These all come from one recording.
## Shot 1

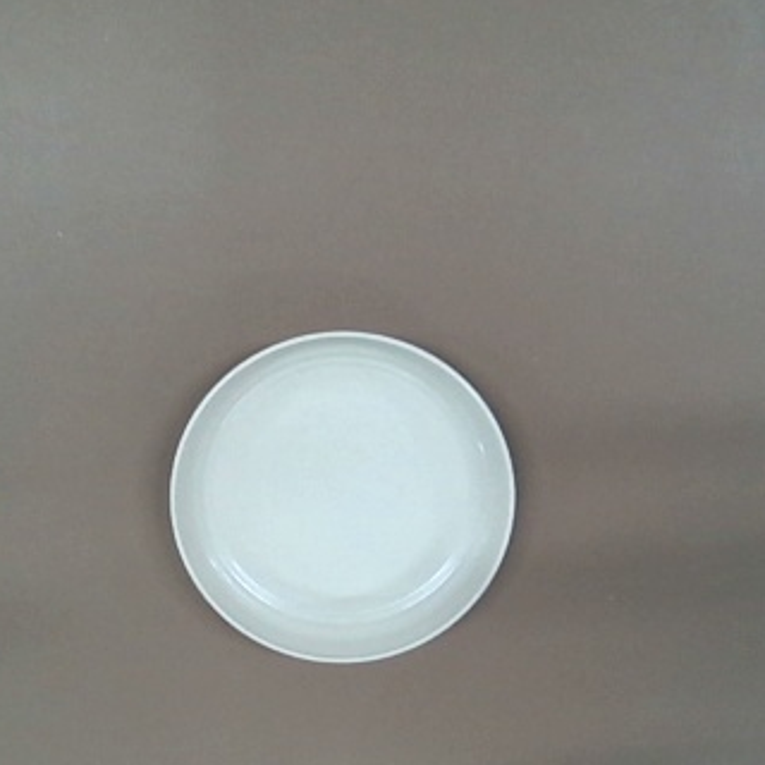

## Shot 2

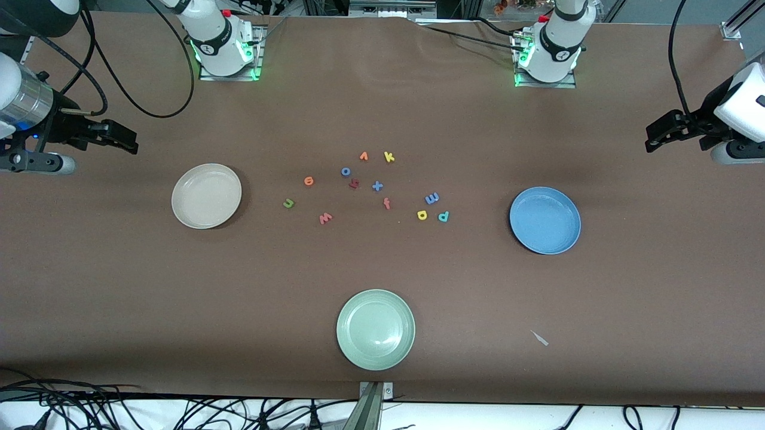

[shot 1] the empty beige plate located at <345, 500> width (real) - 199 mm.
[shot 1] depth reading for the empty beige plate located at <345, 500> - 553 mm.
